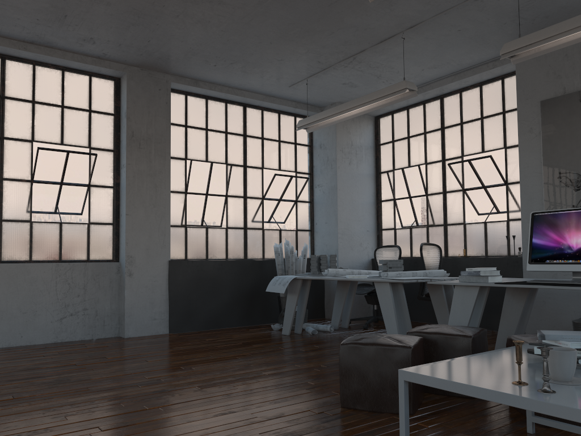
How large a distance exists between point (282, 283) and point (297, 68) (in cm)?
266

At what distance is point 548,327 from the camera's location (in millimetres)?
5462

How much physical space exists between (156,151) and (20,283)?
2153 millimetres

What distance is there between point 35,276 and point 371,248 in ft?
15.5

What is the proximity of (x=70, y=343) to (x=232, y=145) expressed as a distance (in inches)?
133

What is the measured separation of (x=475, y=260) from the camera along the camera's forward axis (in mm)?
6397

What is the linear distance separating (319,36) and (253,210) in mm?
2799

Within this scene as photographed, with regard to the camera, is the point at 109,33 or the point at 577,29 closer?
the point at 577,29

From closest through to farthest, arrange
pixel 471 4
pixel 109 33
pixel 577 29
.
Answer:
pixel 577 29, pixel 471 4, pixel 109 33

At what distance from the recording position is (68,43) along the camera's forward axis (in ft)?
17.9

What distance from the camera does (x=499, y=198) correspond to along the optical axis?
6473mm

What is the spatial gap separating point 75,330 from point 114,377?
2169 mm

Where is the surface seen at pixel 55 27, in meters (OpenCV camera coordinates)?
(-2.38, -2.07, 5.08)

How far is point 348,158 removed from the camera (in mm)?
7683

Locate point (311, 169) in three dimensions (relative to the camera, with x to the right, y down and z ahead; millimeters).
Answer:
(329, -992, 7979)

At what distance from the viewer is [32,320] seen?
549 cm

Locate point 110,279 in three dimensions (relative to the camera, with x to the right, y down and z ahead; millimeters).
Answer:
(-2149, 567, 6000)

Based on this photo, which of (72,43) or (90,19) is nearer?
(90,19)

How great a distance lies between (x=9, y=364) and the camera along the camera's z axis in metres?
4.44

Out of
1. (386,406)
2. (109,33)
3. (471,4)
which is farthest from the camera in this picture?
(109,33)

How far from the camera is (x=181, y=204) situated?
21.9ft

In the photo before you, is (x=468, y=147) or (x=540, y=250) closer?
(x=540, y=250)

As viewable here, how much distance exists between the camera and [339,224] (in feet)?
24.6
